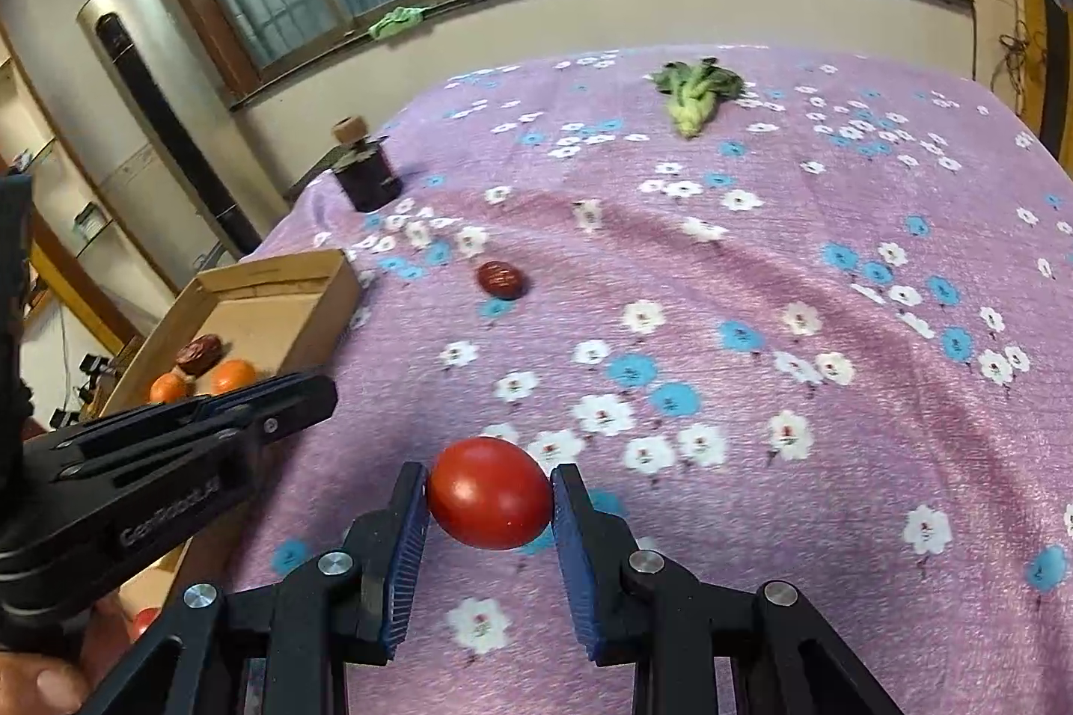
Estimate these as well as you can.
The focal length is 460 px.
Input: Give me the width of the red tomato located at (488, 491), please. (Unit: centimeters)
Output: My estimate is 3.1 cm.
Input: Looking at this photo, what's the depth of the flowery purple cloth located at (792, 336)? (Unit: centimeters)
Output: Close to 18.5 cm.
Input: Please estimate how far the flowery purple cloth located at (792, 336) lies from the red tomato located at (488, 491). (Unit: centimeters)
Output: 17.1 cm
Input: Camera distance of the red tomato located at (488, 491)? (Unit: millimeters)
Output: Approximately 105 mm.
